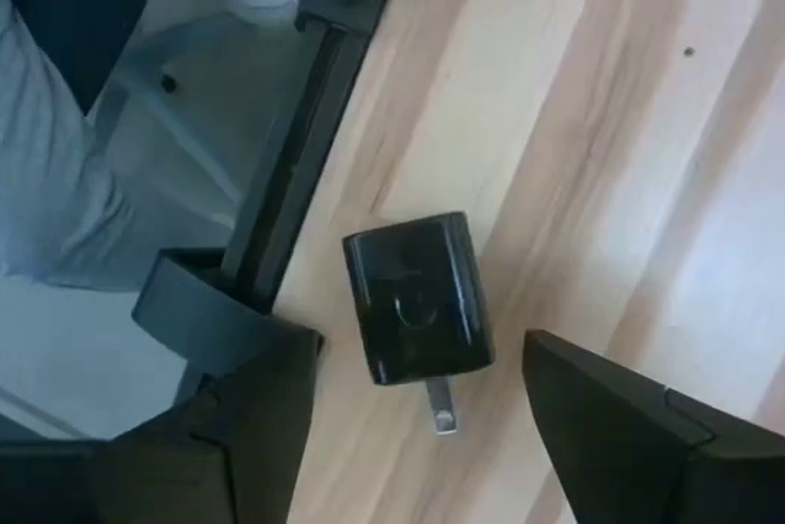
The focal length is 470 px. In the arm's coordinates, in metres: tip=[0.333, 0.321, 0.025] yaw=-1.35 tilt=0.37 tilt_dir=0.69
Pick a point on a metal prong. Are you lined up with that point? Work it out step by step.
Metal prong: at (442, 406)
Going straight down, the gripper lands at: (423, 344)
Gap right in the image ≈ 0.005 m
Gap up in the image ≈ -0.020 m
Image right, in the arm's axes = (cos(yaw), sin(yaw)) = (cos(-1.35), sin(-1.35)) = (0.219, -0.976)
Image up, in the arm's axes = (-sin(yaw), cos(yaw)) = (0.976, 0.219)
Move = gap right × image right + gap up × image up = 0.005 × (0.219, -0.976) + (-0.020) × (0.976, 0.219) = (-0.018, -0.009) m
Goal = tip + move = (0.333, 0.321) + (-0.018, -0.009) = (0.315, 0.312) m
Distance to move = √((-0.018)² + (-0.009)²) = 0.02012 m
Lined up (within 0.02 m)? 0.02012 ≥ 0.02, so no
